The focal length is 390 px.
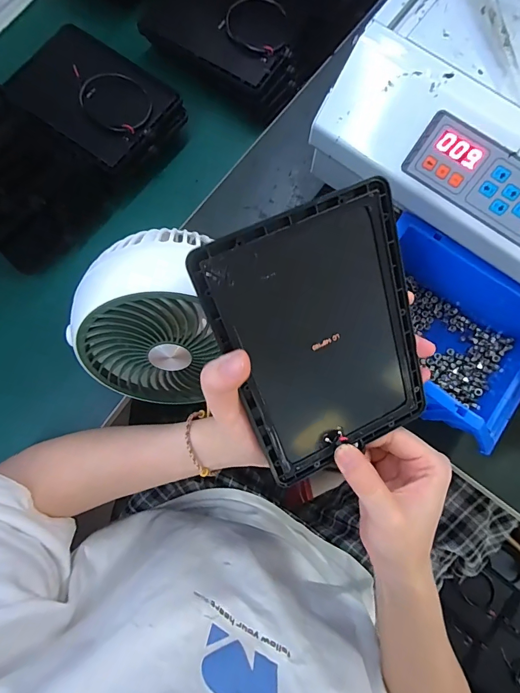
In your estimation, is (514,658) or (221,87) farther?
(514,658)

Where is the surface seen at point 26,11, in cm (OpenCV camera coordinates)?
(-29.5, -42.3, 48.7)

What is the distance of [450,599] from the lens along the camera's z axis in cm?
77.8

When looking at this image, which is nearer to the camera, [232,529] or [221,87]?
[232,529]

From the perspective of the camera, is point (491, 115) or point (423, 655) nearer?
point (491, 115)

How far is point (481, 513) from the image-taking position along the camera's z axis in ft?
1.51

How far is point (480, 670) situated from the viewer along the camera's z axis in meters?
0.73

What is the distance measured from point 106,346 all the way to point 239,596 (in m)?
0.21

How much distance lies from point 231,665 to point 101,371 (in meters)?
0.22

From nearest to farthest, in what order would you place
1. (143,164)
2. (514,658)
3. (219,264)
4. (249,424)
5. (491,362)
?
(219,264) → (249,424) → (491,362) → (143,164) → (514,658)

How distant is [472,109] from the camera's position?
0.845 ft

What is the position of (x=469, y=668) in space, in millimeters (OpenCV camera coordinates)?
(401, 615, 737)

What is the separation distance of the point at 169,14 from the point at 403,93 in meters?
0.42

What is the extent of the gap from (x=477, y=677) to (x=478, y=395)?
0.73 meters

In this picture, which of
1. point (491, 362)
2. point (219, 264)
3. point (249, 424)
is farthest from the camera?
point (491, 362)

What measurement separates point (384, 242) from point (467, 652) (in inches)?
35.40

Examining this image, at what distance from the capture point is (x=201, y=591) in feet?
0.90

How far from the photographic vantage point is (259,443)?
23.6cm

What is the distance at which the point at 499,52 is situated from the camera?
0.849ft

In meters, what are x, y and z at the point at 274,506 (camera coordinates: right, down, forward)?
(0.020, 0.216, 0.520)

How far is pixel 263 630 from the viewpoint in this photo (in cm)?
27.9

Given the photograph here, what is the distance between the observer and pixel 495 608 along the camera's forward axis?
2.493 ft

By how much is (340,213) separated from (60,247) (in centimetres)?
32.0
